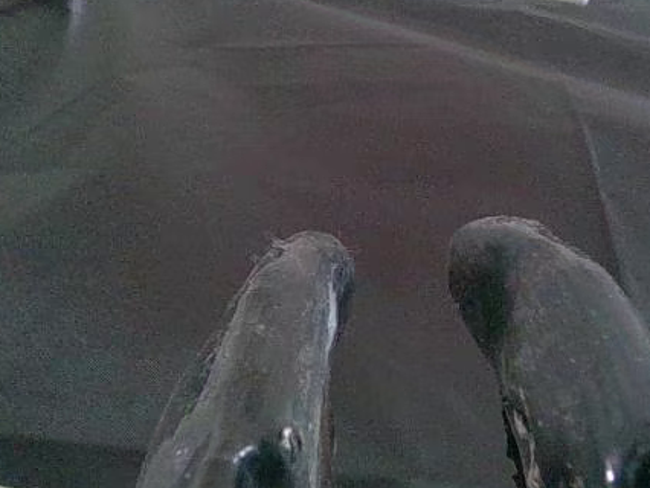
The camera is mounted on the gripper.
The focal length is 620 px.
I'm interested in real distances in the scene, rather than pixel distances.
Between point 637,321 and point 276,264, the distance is 4.2 cm.
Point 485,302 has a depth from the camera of 8.0 cm.
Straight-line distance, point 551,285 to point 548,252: 0.7 cm.
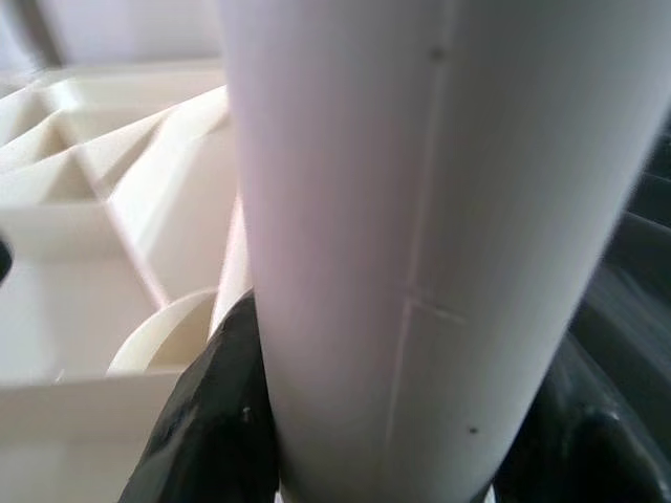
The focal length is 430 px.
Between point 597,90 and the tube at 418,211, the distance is 2.0 cm.
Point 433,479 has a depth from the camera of 5.7 cm.
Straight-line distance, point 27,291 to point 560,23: 22.9 cm.
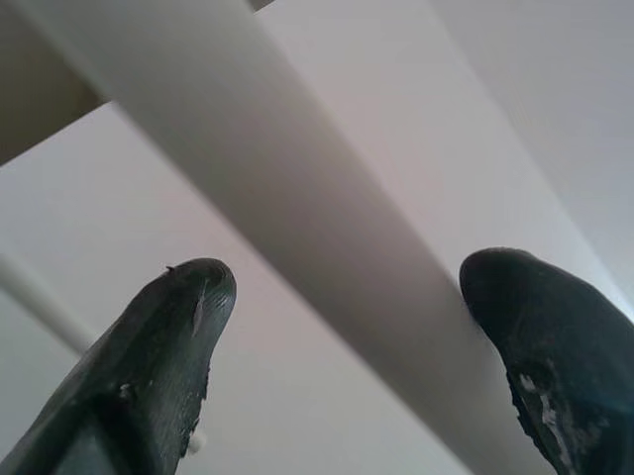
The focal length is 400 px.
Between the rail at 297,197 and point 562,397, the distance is 5.4 cm.
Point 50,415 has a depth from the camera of 5.9 cm.
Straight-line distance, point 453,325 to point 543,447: 2.7 cm.
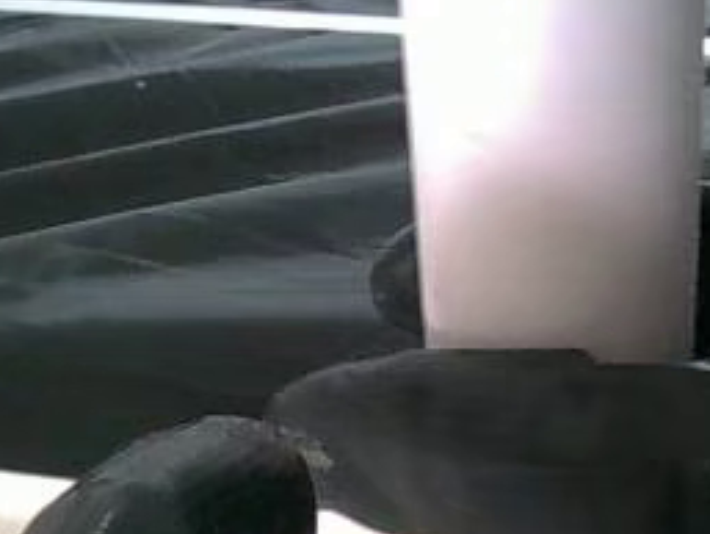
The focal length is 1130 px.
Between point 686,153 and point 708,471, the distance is 3.8 cm.
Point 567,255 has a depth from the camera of 12.7 cm.
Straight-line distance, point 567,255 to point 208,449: 5.4 cm.
